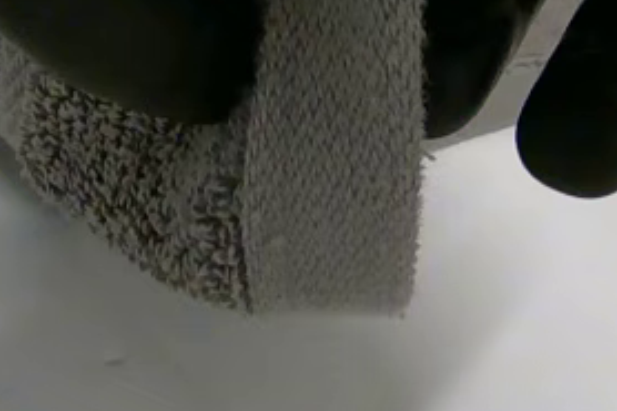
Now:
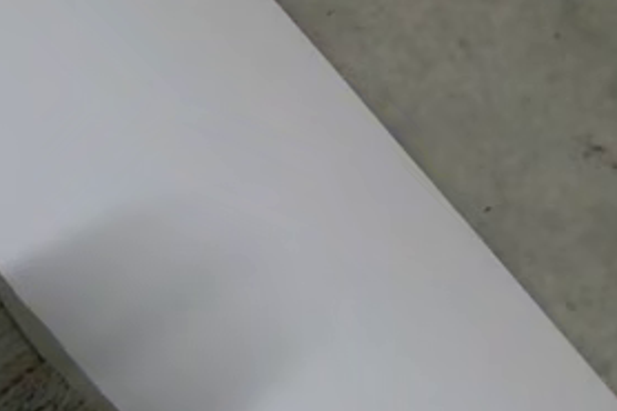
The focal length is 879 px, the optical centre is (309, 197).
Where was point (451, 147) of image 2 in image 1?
out of view
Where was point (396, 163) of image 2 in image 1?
out of view
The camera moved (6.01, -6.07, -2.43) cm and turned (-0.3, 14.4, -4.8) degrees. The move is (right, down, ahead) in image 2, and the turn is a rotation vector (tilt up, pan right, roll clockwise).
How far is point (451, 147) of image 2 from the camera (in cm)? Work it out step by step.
In image 1: out of view, so can't triangulate
Depth ≈ 65.5 cm
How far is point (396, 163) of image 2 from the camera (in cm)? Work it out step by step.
In image 1: out of view, so can't triangulate
Depth ≈ 63.4 cm
